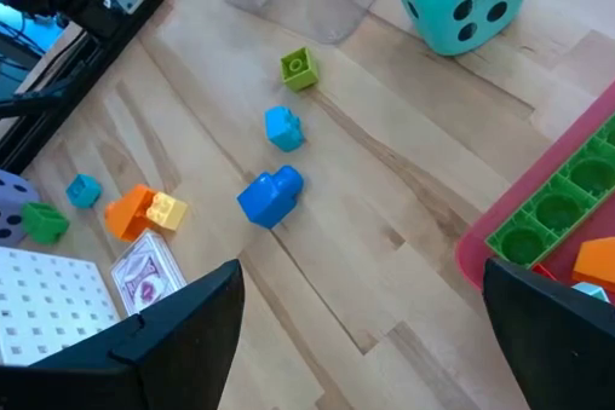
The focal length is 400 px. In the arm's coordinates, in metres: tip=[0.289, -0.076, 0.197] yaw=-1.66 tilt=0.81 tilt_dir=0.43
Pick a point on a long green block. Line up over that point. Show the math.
Long green block: at (568, 182)
Where the gripper would land: (485, 321)
Error right in the picture: about 0.066 m
Error up in the picture: about 0.082 m
Picture right, in the arm's axes = (cos(yaw), sin(yaw)) = (cos(-1.66), sin(-1.66)) = (-0.089, -0.996)
Picture up, in the arm's axes = (-sin(yaw), cos(yaw)) = (0.996, -0.089)
Move = error right * picture right + error up * picture up = 0.066 * (-0.089, -0.996) + 0.082 * (0.996, -0.089) = (0.076, -0.073) m
New position = tip + move = (0.289, -0.076) + (0.076, -0.073) = (0.365, -0.149) m
Length of the move = sqrt(0.076^2 + (-0.073)^2) = 0.105 m
Already lined up (within 0.02 m)? 0.105 >= 0.02, so no
